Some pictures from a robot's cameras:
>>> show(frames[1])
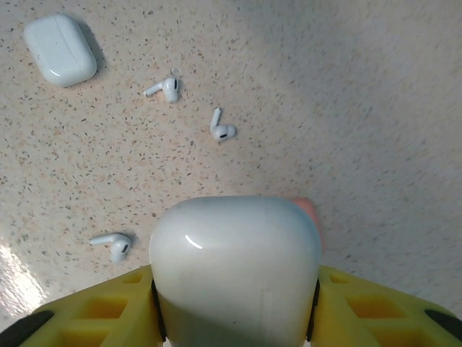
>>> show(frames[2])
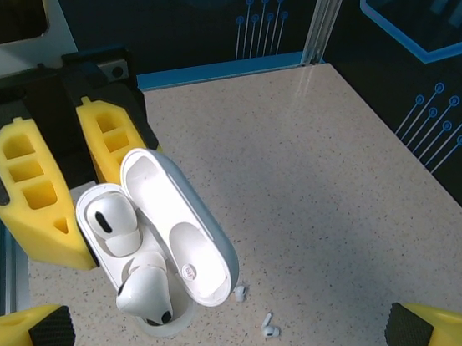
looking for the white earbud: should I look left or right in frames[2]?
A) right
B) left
B)
